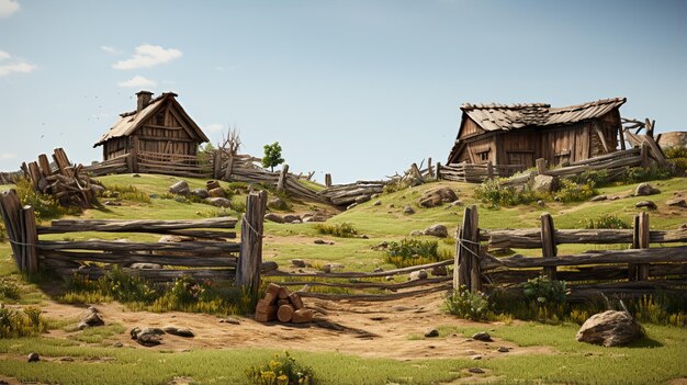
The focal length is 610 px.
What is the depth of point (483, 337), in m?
9.461
